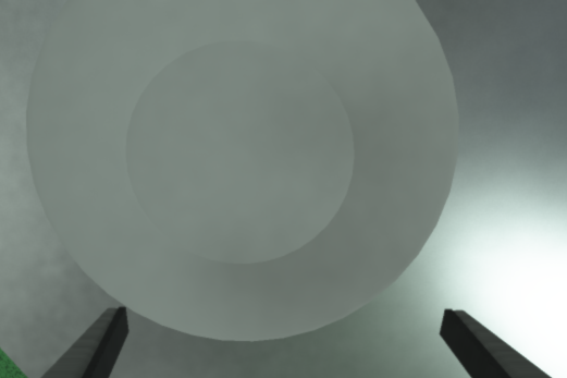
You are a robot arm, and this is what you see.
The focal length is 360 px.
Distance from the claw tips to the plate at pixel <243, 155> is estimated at 115 millimetres.
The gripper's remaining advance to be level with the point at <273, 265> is 112 millimetres.
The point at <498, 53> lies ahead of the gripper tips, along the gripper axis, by 112 millimetres.
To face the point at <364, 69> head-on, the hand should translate 46 millimetres to the right and 58 millimetres up.
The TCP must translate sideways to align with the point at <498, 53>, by 111 millimetres to the right.
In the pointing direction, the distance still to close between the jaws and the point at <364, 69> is 105 millimetres.
